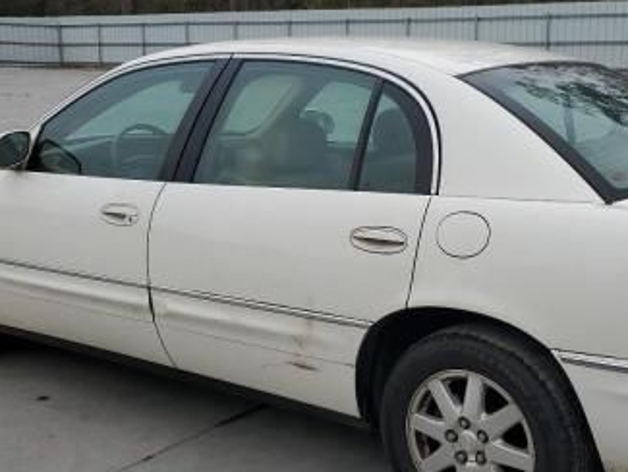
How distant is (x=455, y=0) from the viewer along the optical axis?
148 feet

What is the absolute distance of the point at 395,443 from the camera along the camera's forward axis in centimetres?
314

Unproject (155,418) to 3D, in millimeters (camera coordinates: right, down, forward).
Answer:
(-633, 737, 4154)

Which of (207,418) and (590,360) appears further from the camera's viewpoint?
(207,418)

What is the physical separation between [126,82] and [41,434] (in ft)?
4.67

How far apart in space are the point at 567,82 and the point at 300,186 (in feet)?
3.36

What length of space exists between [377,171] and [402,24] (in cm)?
2544

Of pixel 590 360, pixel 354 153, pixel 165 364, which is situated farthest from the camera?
pixel 165 364

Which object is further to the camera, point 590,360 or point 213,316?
point 213,316

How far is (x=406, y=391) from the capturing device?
10.0ft

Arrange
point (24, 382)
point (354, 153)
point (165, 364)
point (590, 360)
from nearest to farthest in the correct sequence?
1. point (590, 360)
2. point (354, 153)
3. point (165, 364)
4. point (24, 382)

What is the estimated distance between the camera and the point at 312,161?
3429 mm

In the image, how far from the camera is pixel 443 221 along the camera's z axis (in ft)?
9.68

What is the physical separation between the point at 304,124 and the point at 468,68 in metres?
0.60

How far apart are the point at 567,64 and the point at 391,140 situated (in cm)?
94

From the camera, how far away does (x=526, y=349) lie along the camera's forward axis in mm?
2820

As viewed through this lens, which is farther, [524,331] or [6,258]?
[6,258]

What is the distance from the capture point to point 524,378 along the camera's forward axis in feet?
9.08

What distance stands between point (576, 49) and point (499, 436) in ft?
77.4

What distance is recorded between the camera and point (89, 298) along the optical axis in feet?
13.2

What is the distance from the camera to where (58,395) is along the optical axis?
14.6 feet

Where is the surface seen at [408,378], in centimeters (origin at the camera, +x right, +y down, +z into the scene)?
(29, 43, 304)

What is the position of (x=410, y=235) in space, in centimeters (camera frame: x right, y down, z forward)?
(29, 0, 301)
